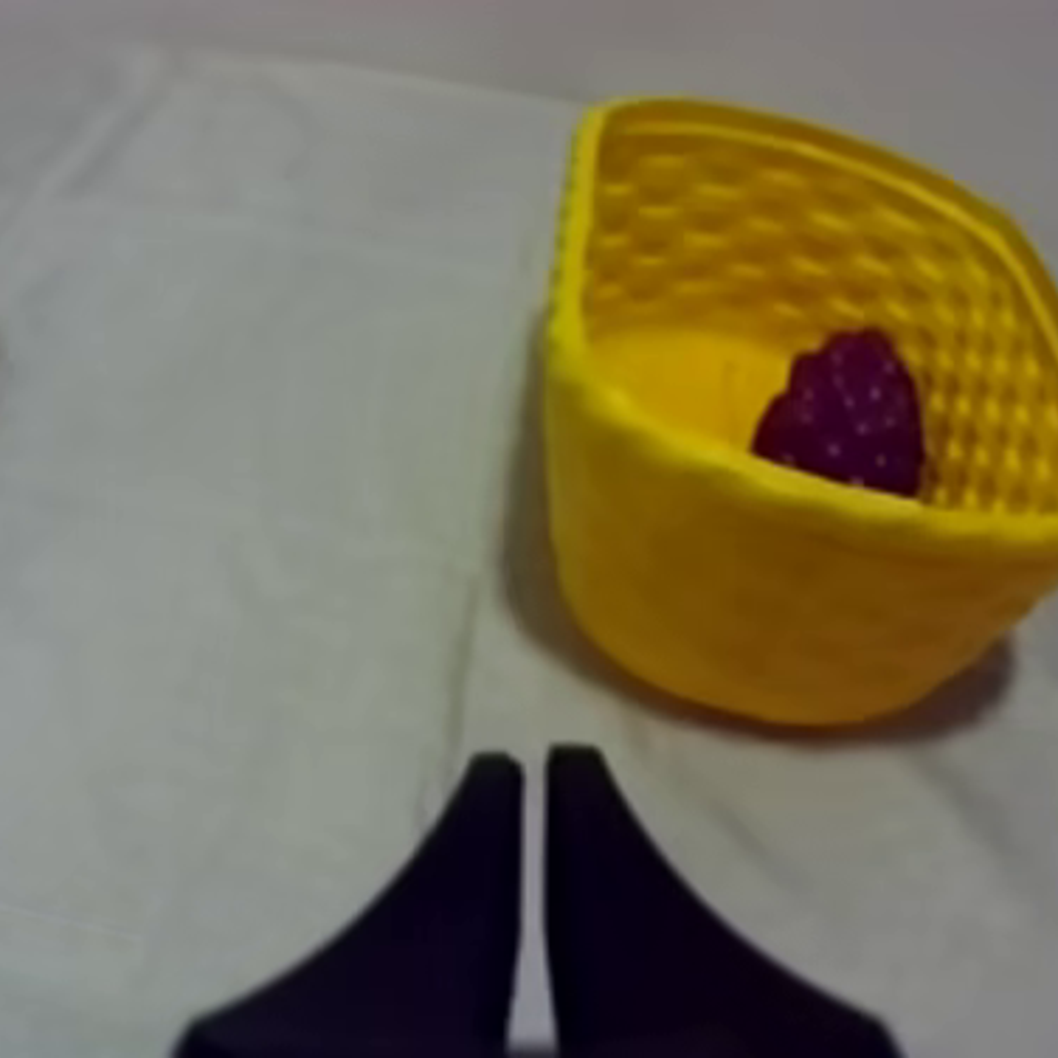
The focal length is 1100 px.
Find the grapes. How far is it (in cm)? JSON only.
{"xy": [845, 412], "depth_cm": 37.5}
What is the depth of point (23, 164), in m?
0.470
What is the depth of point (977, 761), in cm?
34.1
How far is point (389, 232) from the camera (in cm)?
47.8
